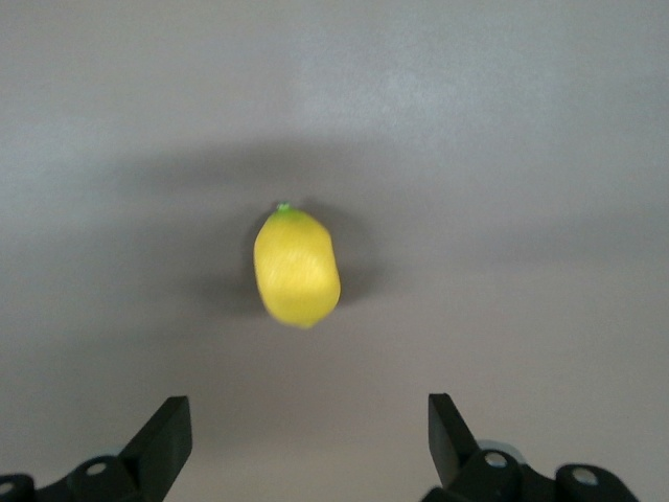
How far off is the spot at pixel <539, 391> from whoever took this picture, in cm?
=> Around 37.4 cm
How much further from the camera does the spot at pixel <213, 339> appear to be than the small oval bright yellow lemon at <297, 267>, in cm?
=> Around 7.1 cm
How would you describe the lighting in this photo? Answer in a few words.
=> Dim and soft, with blurry shadows
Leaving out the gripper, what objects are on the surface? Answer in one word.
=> Lemon
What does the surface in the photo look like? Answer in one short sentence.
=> It is a plain, smooth grey surface.
